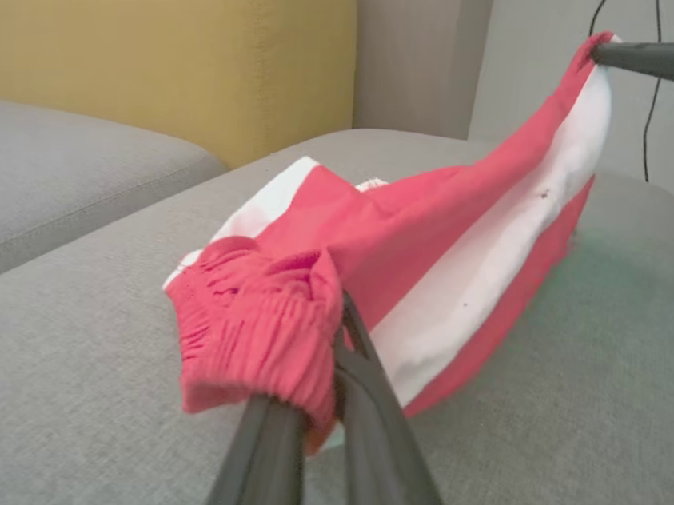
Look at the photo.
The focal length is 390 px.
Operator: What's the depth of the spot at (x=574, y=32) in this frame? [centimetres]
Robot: 80.4 cm from the camera.
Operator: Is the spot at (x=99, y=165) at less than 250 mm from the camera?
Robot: No.
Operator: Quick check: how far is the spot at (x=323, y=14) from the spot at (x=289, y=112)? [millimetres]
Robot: ~168 mm
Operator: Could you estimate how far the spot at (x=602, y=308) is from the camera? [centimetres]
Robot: Roughly 26.9 cm.
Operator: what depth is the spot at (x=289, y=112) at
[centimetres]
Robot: I'd estimate 66.6 cm.
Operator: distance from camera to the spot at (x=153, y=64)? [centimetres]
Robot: Depth: 68.1 cm.
